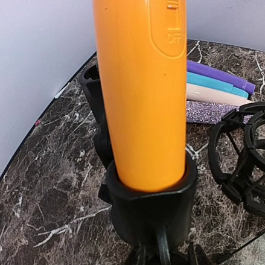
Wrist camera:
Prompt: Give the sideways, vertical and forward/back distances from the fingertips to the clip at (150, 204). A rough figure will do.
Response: Left by 7 mm, up by 34 mm and back by 1 mm.

